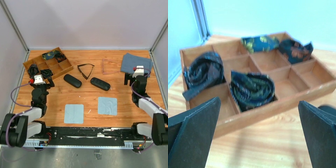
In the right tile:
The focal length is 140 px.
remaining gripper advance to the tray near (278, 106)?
That'd be 68 mm.
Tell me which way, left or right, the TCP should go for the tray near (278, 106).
Should be right.
